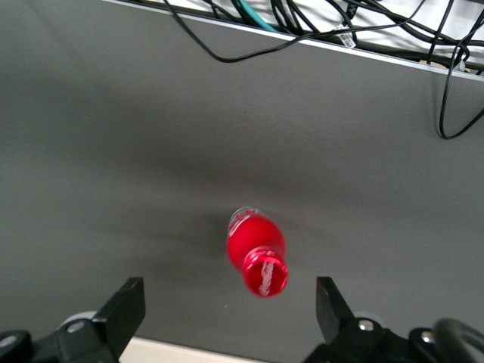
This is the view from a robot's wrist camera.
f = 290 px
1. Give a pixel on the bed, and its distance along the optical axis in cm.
I can't spot any bed.
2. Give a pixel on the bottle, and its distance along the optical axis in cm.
column 256, row 251, 19.3 centimetres
